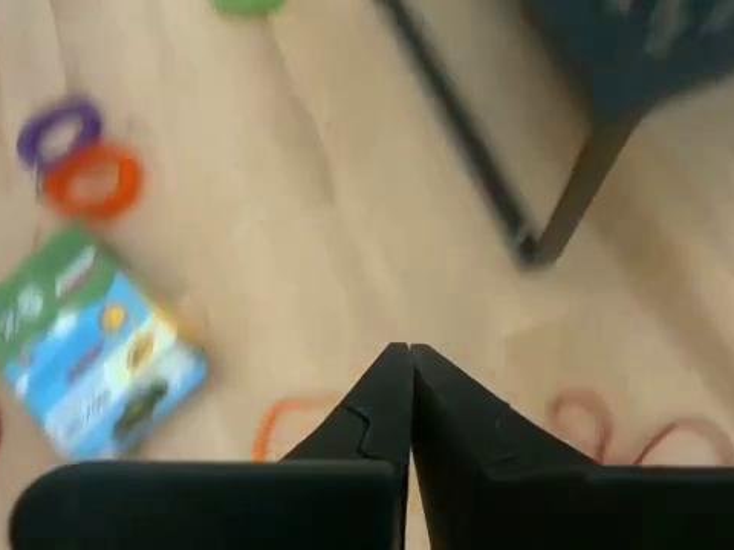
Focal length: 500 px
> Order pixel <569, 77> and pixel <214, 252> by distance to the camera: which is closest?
Pixel <569, 77>.
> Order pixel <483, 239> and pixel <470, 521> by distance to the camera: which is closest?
Pixel <470, 521>.
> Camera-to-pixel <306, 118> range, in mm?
290 millimeters.
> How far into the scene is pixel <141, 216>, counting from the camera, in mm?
285 millimeters.
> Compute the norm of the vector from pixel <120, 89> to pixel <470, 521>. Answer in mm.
342 millimeters.
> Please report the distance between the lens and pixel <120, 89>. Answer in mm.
317 millimeters.
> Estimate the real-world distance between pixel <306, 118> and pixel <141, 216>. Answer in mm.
111 millimeters.
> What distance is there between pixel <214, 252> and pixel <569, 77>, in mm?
203 millimeters.
